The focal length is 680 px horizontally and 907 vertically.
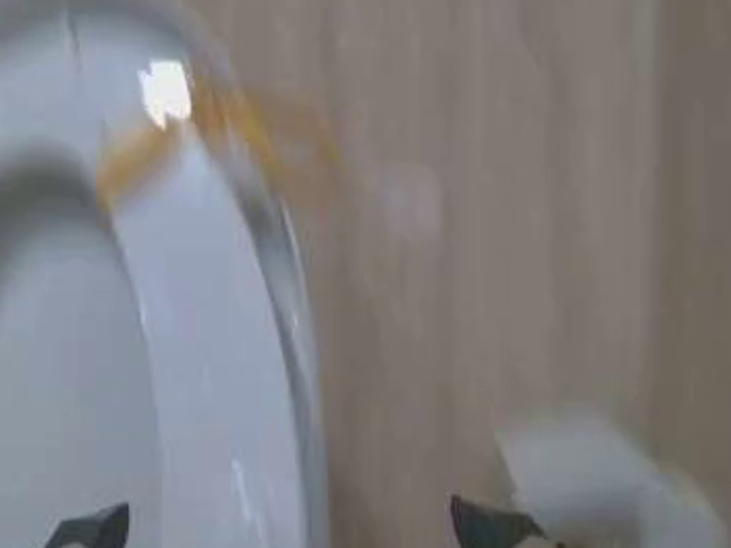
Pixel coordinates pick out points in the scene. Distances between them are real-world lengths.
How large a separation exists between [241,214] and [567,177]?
0.41 m

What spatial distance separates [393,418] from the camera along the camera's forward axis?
70.5cm

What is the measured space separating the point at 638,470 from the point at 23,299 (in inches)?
19.67

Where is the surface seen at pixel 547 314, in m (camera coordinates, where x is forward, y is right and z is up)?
(0.708, 0.179, -0.031)

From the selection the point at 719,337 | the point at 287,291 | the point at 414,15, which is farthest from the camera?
the point at 414,15

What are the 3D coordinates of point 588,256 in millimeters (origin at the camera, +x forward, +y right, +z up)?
(708, 218, 13)

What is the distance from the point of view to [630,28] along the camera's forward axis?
70.4 cm

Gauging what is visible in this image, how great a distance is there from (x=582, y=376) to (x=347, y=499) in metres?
0.25

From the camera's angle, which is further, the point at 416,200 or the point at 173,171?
the point at 416,200

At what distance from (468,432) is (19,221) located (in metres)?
0.46

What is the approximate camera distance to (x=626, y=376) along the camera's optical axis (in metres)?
0.71

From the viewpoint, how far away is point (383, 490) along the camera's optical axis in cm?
70.3

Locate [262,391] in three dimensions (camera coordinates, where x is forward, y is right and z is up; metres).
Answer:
(0.370, -0.059, -0.049)

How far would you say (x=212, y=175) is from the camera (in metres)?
0.41

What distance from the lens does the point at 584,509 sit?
0.58 m

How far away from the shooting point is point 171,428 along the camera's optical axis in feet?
1.21

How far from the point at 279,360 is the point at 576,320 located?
42.0 cm

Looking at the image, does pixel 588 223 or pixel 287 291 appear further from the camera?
pixel 588 223

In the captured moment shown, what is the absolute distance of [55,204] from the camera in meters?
0.44

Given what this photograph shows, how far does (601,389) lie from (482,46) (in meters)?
0.28

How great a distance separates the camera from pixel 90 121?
421 mm

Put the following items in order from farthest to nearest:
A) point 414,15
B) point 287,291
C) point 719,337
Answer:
1. point 414,15
2. point 719,337
3. point 287,291

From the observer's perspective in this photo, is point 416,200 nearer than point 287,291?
No
